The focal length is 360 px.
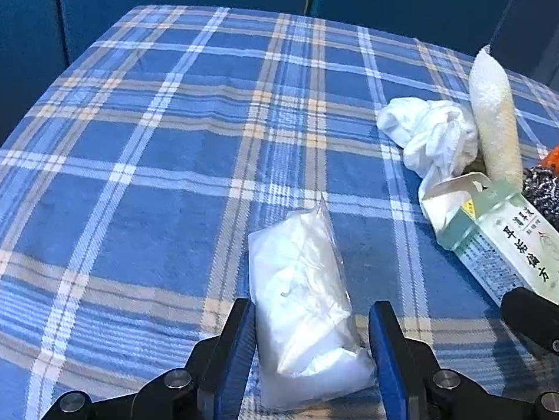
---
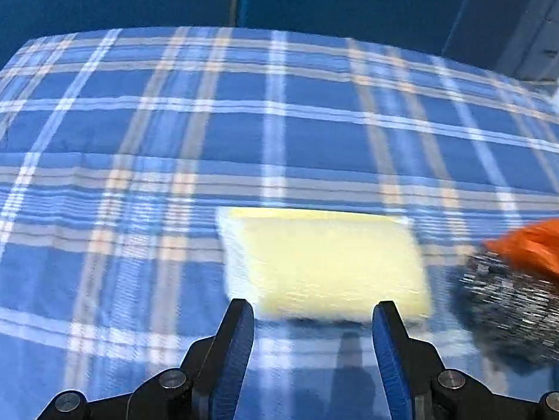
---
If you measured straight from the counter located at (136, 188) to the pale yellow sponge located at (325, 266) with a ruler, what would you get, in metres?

~0.107 m

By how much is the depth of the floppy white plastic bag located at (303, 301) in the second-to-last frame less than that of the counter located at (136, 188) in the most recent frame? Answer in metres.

0.062 m

